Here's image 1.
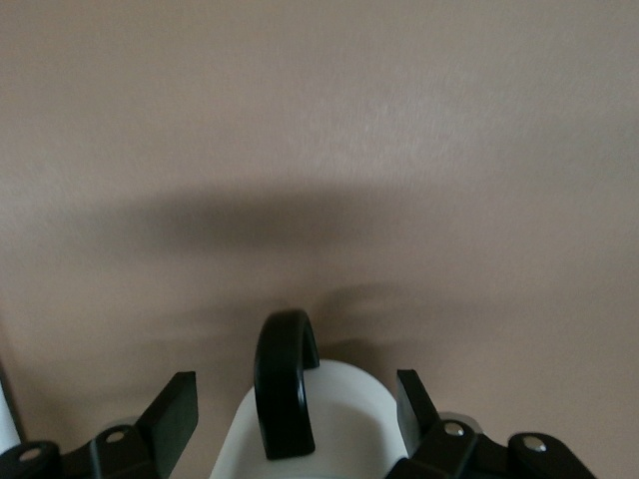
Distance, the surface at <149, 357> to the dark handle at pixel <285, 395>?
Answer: 10.6 cm
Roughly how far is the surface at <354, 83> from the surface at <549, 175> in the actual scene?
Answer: 9.9 cm
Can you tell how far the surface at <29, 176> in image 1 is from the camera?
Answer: 18.2 cm
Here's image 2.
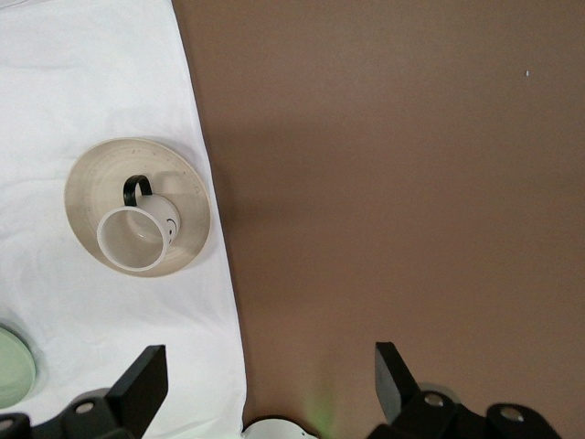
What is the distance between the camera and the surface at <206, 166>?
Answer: 54.4 cm
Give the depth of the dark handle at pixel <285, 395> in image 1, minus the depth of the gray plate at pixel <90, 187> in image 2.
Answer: -42.1 cm
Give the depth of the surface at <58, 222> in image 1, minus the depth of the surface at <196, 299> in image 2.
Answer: -43.5 cm
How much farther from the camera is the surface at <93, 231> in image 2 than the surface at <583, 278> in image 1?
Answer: 38.0 cm
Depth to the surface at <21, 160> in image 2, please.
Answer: 53.9 cm
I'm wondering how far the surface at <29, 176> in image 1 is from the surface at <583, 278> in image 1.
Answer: 27.0 cm
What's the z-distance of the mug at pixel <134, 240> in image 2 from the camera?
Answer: 57.1 cm
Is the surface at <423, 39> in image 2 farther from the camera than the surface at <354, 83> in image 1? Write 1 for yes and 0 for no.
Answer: 1
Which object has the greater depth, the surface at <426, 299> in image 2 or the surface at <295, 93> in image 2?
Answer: The surface at <426, 299> in image 2
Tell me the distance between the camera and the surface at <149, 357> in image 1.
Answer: 19.6 cm
